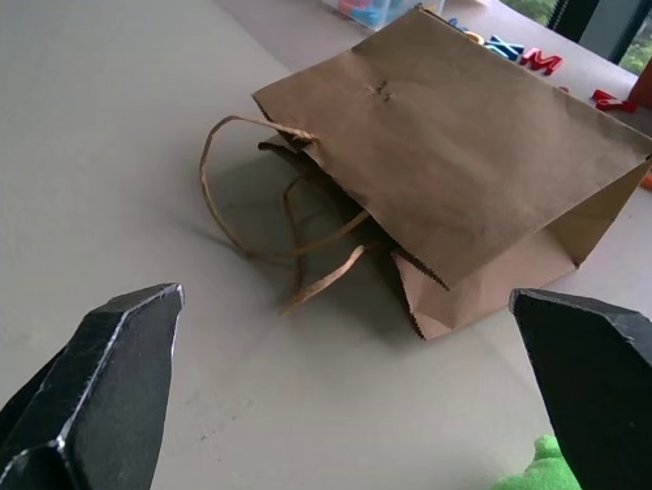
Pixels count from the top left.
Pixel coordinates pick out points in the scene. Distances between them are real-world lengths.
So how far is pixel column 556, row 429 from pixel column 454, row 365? 18.7 cm
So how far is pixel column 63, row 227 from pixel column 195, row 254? 8.2 cm
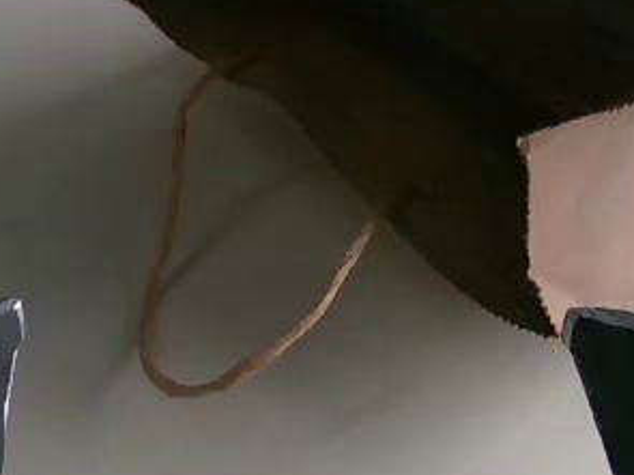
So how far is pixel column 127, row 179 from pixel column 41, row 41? 8.6 cm
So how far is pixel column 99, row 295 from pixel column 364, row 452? 8.5 cm
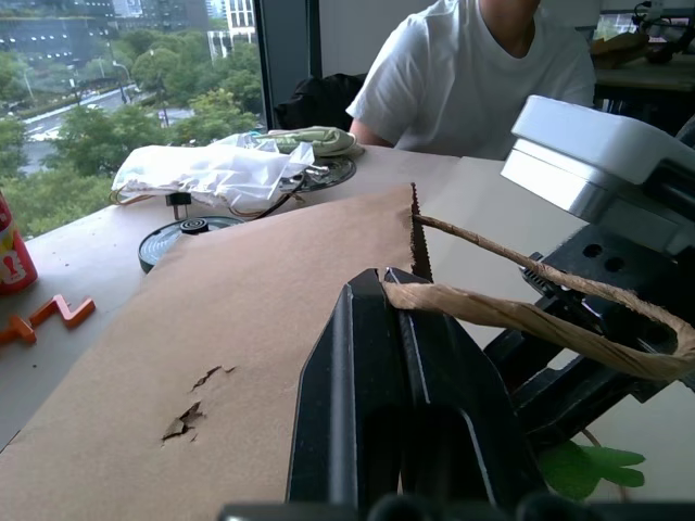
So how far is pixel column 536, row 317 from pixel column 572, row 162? 4.9 cm
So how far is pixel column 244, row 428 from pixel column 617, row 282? 11.1 cm
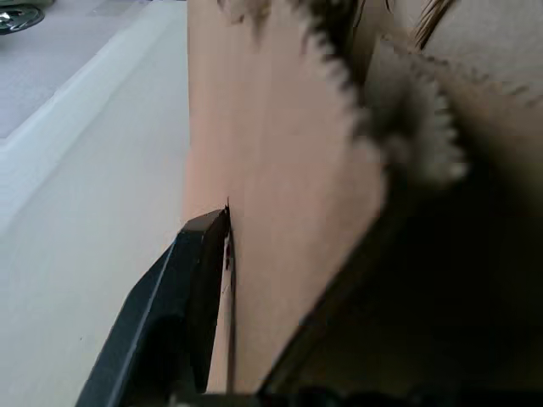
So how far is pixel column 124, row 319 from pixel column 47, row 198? 20.7 cm
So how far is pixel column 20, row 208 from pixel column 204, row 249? 21.4 cm
